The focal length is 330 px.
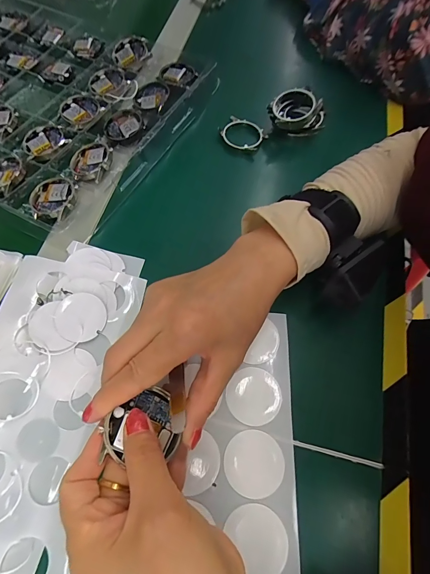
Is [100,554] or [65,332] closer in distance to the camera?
[100,554]

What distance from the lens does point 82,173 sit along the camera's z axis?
1.103 ft

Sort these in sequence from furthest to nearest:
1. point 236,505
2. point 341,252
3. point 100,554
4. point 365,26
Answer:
point 365,26 → point 341,252 → point 236,505 → point 100,554

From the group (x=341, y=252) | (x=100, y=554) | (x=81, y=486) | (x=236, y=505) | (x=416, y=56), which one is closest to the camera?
(x=100, y=554)

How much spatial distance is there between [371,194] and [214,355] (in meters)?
0.179

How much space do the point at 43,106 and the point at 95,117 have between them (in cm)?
7.8

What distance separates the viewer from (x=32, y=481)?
22.6 centimetres

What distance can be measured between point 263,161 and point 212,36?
420 millimetres

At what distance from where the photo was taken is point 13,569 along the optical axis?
0.208 metres

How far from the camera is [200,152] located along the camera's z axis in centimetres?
37.3

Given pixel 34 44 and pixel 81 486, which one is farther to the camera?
pixel 34 44

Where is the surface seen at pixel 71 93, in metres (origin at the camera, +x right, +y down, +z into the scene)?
(-0.179, -0.242, 0.402)

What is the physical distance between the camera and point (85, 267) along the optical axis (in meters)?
0.291

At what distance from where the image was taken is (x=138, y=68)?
0.410 m

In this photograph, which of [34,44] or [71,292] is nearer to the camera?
[71,292]

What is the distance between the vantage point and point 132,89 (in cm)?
39.5

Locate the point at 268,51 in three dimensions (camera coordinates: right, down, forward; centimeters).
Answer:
(10.1, -44.9, 61.9)

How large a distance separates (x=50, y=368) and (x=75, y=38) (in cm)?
46.4

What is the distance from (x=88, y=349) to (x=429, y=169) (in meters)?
0.297

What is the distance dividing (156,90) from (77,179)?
6.10 inches

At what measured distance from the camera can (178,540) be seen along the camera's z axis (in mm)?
146

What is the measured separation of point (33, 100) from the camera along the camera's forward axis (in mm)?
405

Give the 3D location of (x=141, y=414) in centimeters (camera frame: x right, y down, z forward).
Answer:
(-4.2, 7.3, 18.9)
